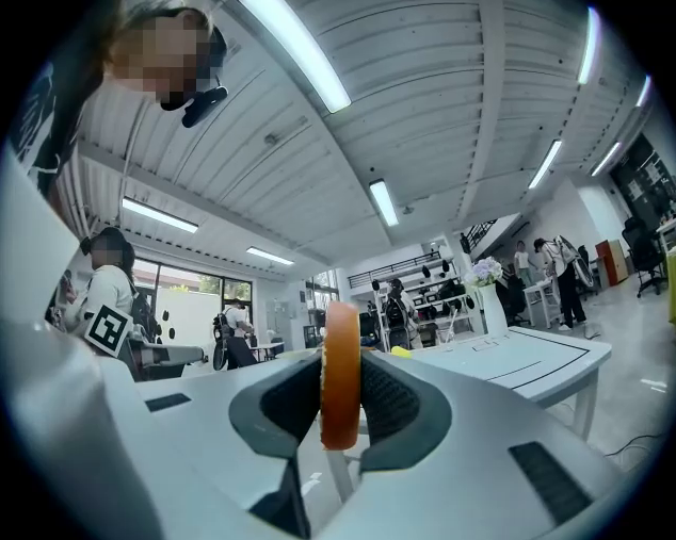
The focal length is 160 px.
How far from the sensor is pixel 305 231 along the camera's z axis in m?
3.292

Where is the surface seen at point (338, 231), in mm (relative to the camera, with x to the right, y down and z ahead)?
(11, -844, 3471)

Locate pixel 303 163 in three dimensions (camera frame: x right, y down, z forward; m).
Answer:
(-0.442, -1.349, 1.800)

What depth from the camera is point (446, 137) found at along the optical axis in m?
1.507

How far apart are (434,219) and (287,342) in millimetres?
5291

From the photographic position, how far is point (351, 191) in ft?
7.830

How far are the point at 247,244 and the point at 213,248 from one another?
865 millimetres

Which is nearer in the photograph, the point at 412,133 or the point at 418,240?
the point at 412,133

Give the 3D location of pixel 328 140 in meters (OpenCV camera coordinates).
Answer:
(-0.099, -1.343, 1.397)

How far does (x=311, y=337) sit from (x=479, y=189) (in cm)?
632.2

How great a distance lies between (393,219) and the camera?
2.609 metres

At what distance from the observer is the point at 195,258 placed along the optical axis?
10.233 feet

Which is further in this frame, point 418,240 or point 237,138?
point 418,240

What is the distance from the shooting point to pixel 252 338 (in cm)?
256.5

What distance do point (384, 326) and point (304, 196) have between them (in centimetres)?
309.1

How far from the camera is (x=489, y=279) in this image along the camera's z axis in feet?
1.689

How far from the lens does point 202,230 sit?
2539 mm

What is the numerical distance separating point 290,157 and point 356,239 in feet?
8.297

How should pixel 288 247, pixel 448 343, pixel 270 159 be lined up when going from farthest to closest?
pixel 288 247, pixel 270 159, pixel 448 343

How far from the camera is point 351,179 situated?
1.941m

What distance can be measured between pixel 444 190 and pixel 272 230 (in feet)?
11.159

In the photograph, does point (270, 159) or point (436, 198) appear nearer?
point (270, 159)

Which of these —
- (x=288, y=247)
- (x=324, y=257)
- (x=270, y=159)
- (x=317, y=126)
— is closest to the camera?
(x=317, y=126)
